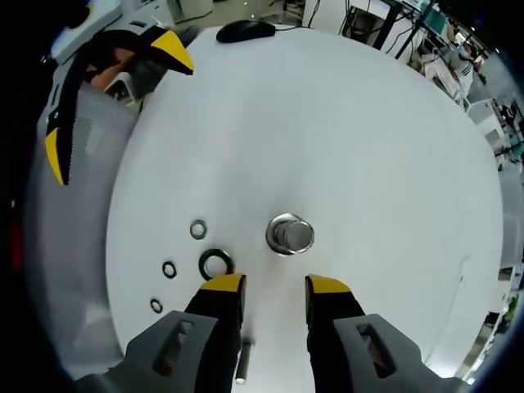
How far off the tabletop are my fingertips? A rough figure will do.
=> The tips are 2 cm up.
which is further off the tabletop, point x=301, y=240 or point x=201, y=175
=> Point x=301, y=240 is higher.
